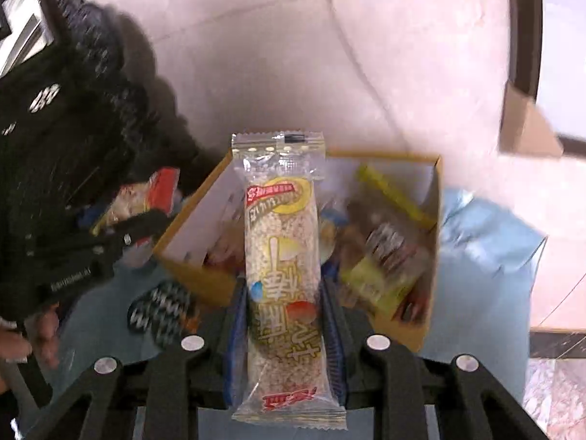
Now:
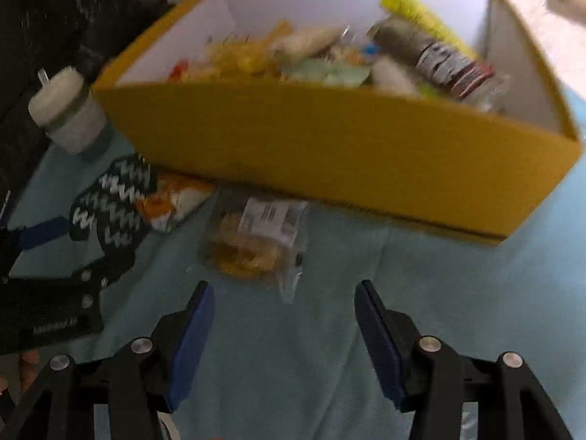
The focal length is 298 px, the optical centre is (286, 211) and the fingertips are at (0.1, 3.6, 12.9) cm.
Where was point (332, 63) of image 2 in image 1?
[312, 236]
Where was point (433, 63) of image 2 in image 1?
[375, 244]
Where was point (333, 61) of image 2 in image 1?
[313, 234]
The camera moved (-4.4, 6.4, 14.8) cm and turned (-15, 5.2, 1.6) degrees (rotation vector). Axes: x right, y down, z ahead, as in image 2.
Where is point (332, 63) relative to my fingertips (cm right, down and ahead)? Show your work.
Match in image 1: (312, 236)
Lens distortion: too large to triangulate
Estimated depth: about 24.6 cm
Right of the camera: about 4.2 cm
Down from the camera: about -13.5 cm
Offset = (right, down, depth) - fingertips = (4.2, -13.5, 24.6) - (0.1, 3.6, 12.9) = (4.1, -17.1, 11.7) cm
Between the fingers? no
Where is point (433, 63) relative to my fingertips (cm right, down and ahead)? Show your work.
Match in image 1: (375, 244)
Lens distortion: too large to triangulate
Estimated depth: about 19.4 cm
Right of the camera: about 11.7 cm
Down from the camera: about -11.7 cm
Offset = (right, down, depth) - fingertips = (11.7, -11.7, 19.4) - (0.1, 3.6, 12.9) = (11.6, -15.3, 6.5) cm
Between the fingers? no
